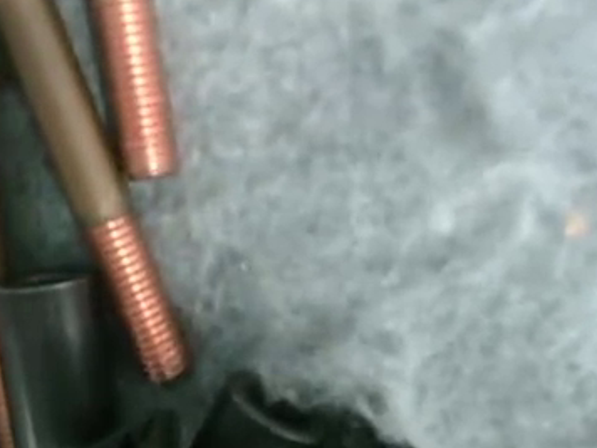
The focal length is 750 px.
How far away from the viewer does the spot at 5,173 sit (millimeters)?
129
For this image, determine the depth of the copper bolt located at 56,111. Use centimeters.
11.5
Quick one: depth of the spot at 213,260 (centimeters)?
12.2
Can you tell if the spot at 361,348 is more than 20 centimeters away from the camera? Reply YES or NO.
NO
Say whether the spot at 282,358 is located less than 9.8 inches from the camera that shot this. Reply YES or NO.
YES
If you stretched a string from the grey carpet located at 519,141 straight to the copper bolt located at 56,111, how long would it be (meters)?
0.068
